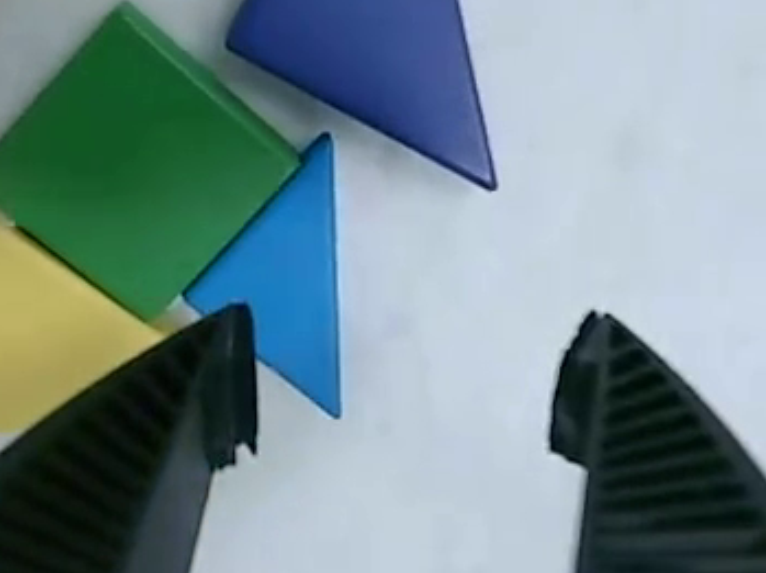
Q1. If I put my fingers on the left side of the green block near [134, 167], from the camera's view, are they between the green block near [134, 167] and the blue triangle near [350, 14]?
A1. no

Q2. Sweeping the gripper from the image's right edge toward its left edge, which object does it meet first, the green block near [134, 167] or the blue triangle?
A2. the blue triangle

